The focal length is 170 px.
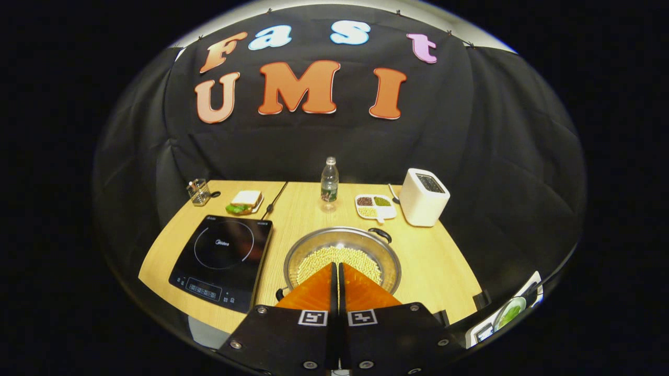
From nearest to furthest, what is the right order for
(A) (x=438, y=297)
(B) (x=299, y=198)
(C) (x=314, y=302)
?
1. (C) (x=314, y=302)
2. (A) (x=438, y=297)
3. (B) (x=299, y=198)

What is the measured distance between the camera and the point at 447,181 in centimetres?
90.4

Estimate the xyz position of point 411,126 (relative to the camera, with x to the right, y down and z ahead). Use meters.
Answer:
(0.375, -0.370, 0.706)

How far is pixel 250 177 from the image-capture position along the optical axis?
31.83 inches

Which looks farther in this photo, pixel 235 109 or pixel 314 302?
pixel 235 109

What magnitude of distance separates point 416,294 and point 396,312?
0.380m

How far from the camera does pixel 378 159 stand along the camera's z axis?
2.632 ft

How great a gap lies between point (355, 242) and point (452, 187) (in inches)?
34.29

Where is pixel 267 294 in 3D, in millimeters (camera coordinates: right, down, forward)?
(-161, 277, 302)

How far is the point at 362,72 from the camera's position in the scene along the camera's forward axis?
1.822 ft

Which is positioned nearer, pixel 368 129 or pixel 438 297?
pixel 438 297

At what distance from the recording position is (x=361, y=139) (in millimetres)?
740

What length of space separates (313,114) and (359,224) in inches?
21.90

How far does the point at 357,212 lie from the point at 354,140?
0.378 metres

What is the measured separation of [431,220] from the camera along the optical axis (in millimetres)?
525

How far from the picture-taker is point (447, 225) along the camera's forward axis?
917mm

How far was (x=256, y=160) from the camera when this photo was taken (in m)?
0.758
